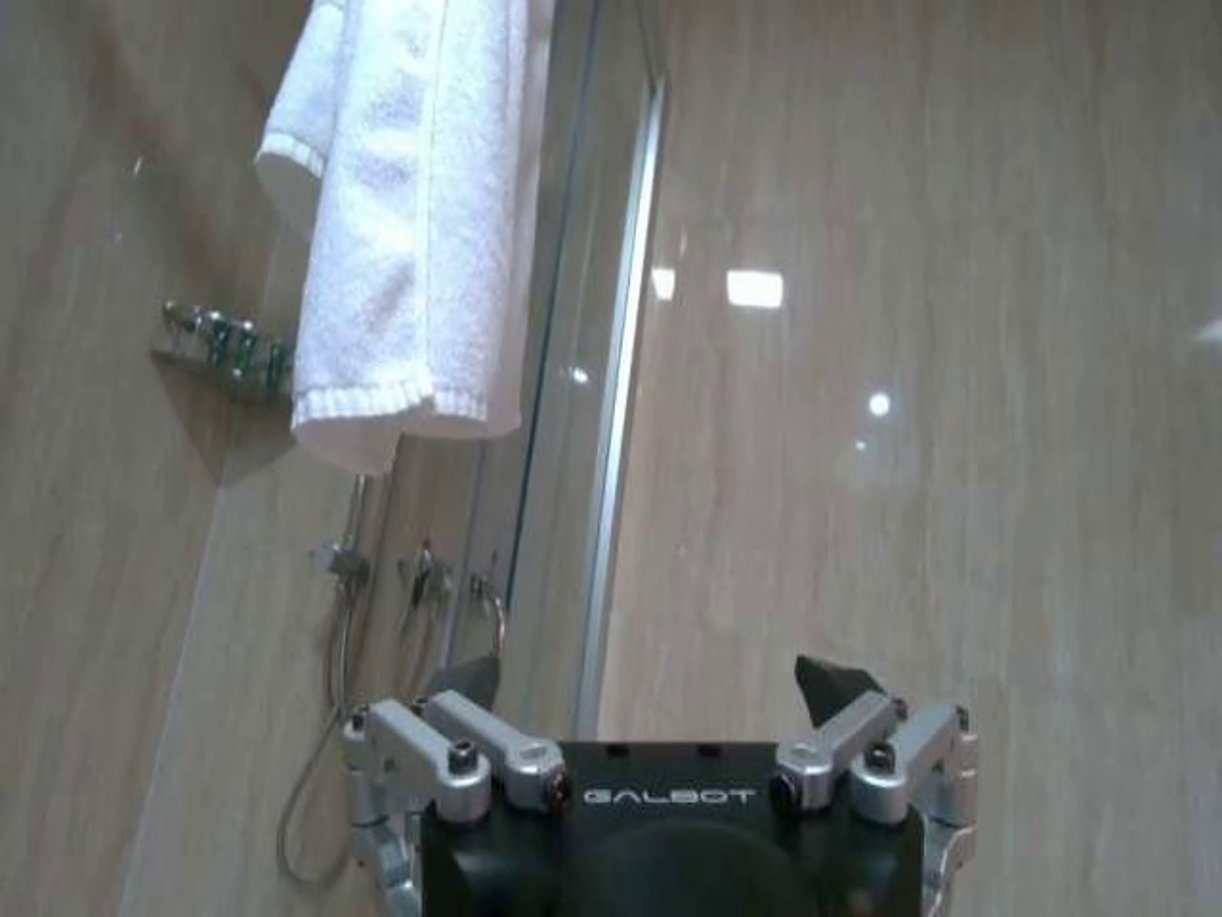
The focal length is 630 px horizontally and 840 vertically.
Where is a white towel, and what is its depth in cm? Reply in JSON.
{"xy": [413, 314], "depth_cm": 45.5}
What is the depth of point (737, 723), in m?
1.012
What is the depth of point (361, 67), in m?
0.478
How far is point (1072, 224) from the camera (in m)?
1.052
